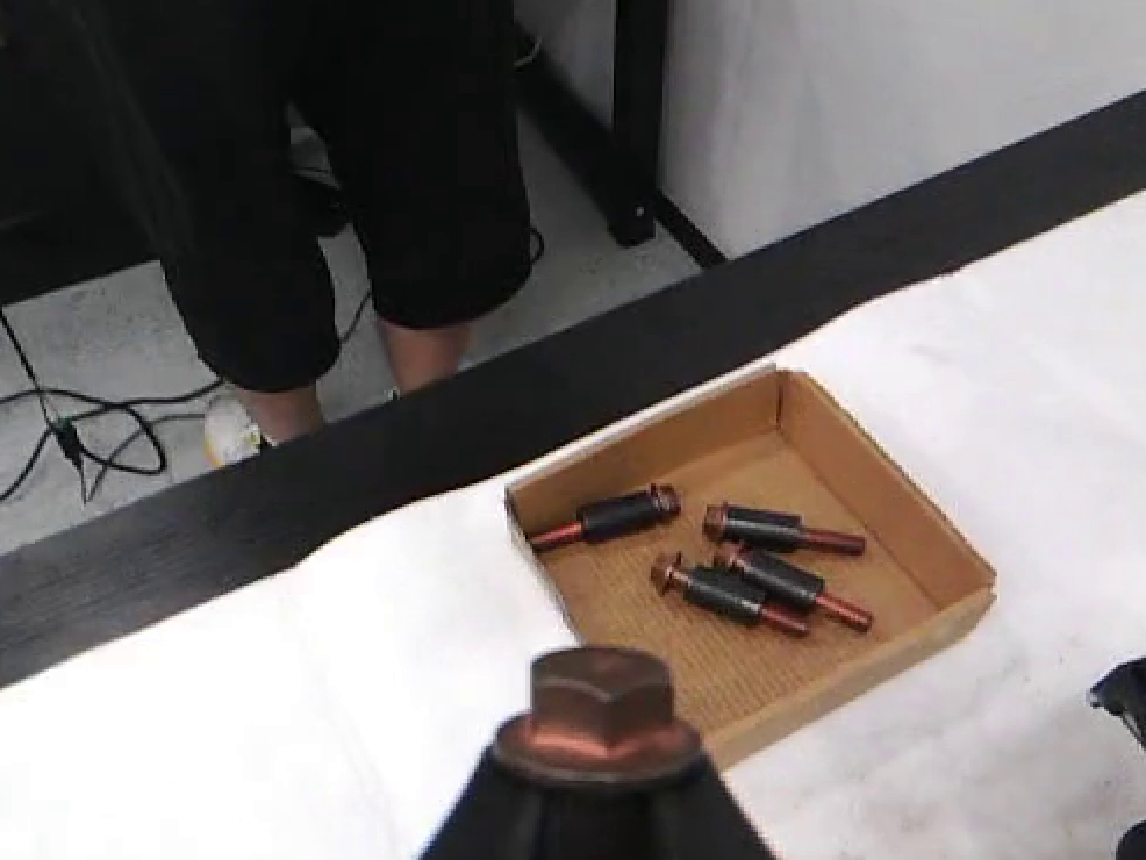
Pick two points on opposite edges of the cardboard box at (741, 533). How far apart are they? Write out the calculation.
Physical size: about 15.8 cm
Opposite edges: (673, 412), (839, 706)
Size in pixels = sqrt((839 - 673)^2 + (706 - 412)^2) = 338 px
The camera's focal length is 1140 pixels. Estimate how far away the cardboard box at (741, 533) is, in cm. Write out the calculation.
Distance = focal length * physical size / size in pixels = 1140 * 15.8 / 338 = 53.3 cm
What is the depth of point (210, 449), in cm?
148.8
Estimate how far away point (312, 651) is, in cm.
50.9
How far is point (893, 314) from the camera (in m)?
0.624
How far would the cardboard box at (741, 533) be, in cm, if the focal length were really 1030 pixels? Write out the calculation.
Distance = focal length * physical size / size in pixels = 1030 * 15.8 / 338 = 48.1 cm
